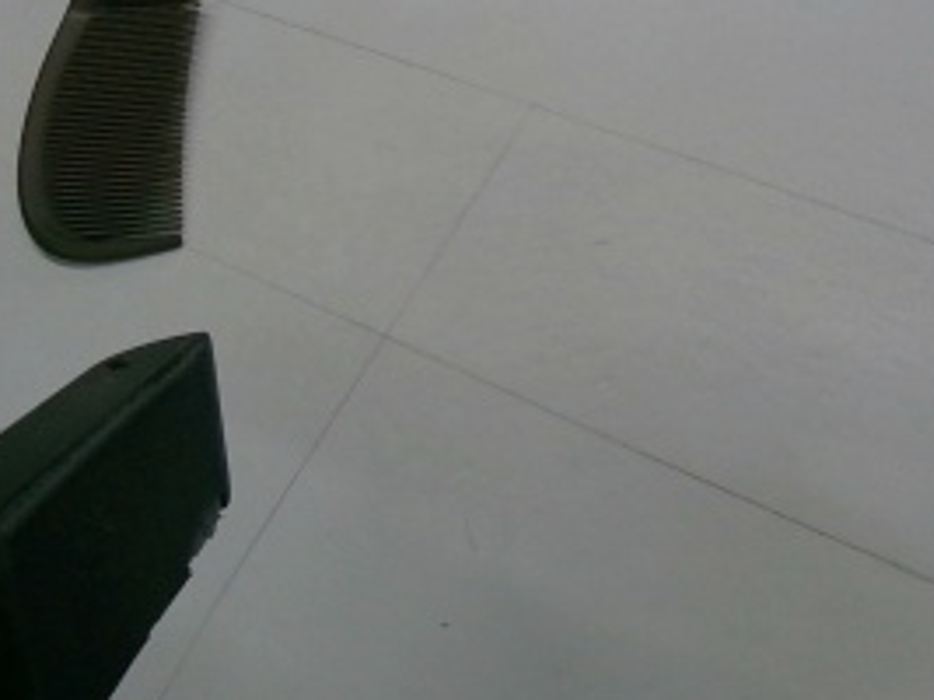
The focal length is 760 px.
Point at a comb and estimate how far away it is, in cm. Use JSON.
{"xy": [106, 117], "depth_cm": 24.6}
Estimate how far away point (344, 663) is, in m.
0.17
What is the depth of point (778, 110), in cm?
24.0
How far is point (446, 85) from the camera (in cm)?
25.2
